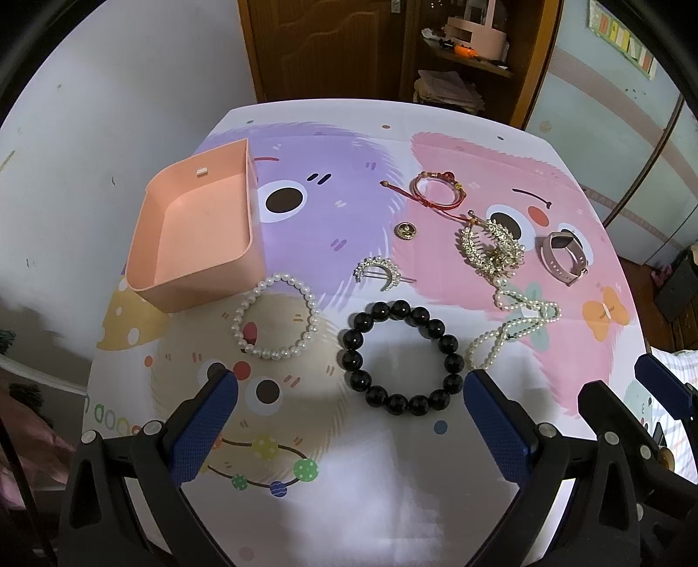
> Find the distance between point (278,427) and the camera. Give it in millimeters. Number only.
171
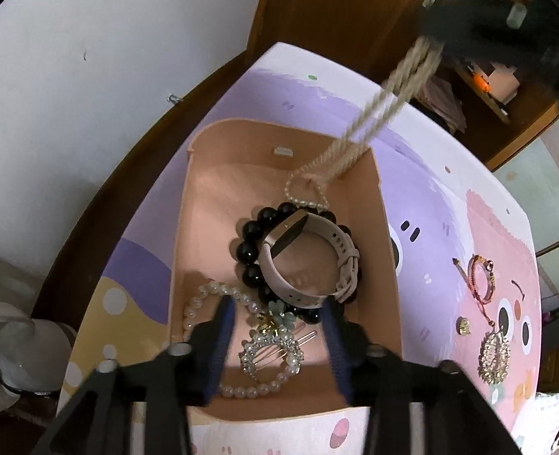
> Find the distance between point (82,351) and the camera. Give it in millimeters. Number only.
112
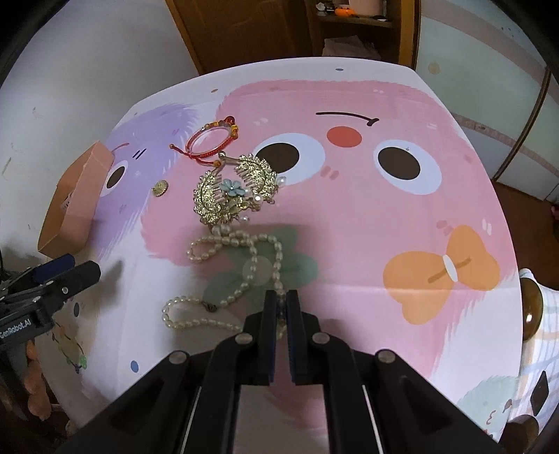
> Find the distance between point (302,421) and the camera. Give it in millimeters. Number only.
96
